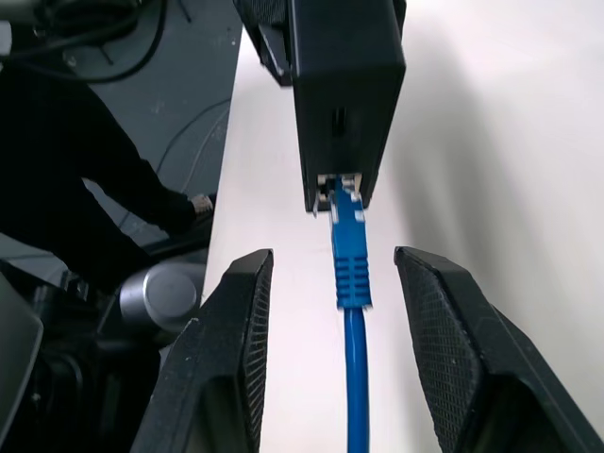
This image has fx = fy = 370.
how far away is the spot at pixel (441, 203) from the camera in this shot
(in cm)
24.1

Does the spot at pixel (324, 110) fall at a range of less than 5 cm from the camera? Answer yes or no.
no

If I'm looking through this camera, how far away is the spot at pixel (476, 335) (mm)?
62

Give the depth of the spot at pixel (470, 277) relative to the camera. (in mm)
74

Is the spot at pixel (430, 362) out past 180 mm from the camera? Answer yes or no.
no

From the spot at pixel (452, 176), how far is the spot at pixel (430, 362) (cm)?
19.5

